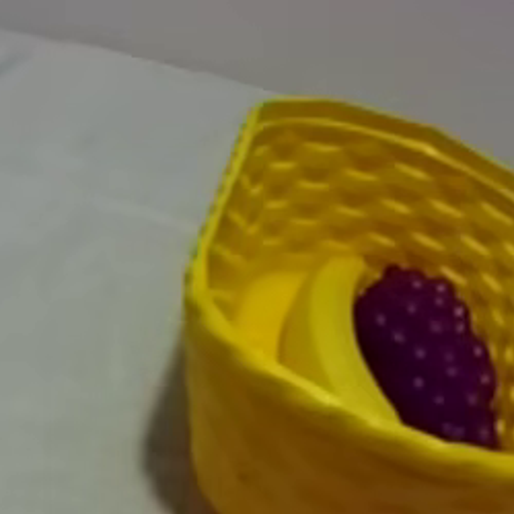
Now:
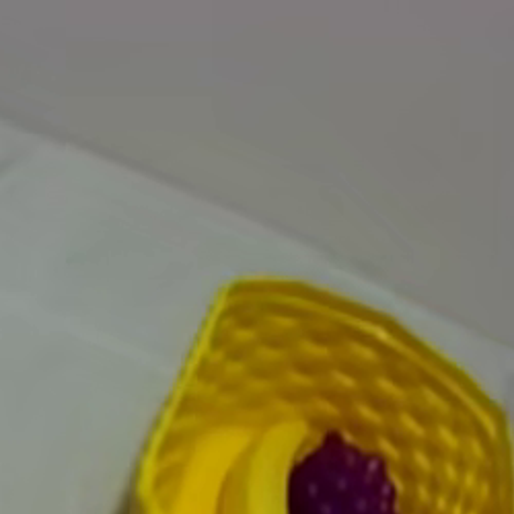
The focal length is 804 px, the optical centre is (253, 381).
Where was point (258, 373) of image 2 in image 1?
[301, 209]
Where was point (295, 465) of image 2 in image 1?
[357, 297]
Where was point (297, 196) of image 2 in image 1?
[313, 61]
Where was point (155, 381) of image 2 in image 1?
[192, 242]
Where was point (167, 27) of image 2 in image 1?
out of view
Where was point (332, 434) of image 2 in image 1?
[391, 268]
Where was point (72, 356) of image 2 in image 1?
[100, 227]
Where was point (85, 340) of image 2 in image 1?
[112, 211]
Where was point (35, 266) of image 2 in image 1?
[50, 150]
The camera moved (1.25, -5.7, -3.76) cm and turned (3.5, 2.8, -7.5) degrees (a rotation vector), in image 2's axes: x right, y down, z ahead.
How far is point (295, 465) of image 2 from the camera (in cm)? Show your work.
Match in image 1: (357, 297)
Lens distortion: small
Without the rotation = (357, 297) rotated by (-3.5, -2.8, 7.5) degrees = (324, 358)
Disparity in y = 358 - 465 = -107 px
Pixels from centre = 358 - 381 = -23 px
Depth = (focal length × move down - pixels from centre × move ahead) / disparity = (804 × (-5.7) - (-23) × (-3.76)) / (-107) = (-4582.8 - 86.48) / (-107) = -4669.28 / (-107) = 43.6 cm
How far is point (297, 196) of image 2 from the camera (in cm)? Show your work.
Match in image 1: (313, 61)
Lens distortion: too large to triangulate
Estimated depth ≈ 65.4 cm
